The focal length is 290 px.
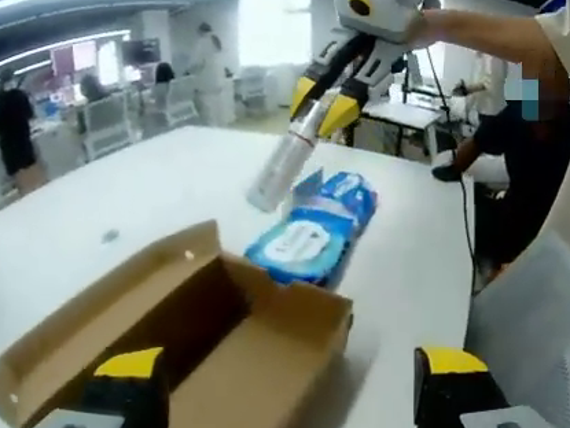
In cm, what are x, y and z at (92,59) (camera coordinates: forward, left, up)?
(243.2, 220.8, 178.6)

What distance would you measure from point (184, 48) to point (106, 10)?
1.945 metres

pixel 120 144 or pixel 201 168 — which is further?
pixel 120 144

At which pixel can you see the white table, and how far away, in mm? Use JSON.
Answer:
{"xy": [171, 179], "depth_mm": 715}

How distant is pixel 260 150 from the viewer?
883 millimetres

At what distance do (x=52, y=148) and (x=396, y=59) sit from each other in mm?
3098

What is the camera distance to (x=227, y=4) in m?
4.785

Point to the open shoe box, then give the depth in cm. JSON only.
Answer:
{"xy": [213, 350], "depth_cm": 29.3}

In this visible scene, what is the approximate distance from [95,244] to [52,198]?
0.398m

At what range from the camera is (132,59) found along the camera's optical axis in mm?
2889

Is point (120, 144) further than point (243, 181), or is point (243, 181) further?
point (120, 144)

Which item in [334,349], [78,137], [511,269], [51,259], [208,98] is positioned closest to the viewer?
[334,349]

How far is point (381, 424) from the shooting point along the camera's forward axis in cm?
21.1

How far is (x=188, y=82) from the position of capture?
296.6 cm

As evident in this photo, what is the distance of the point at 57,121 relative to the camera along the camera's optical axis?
212.9 centimetres

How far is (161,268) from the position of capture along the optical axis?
0.398 m

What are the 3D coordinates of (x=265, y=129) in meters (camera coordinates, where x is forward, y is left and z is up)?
(3.930, 0.271, 1.179)

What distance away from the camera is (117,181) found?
727 mm

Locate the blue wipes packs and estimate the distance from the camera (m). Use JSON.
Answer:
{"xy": [316, 227], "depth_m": 0.446}

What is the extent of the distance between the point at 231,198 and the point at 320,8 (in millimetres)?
5090
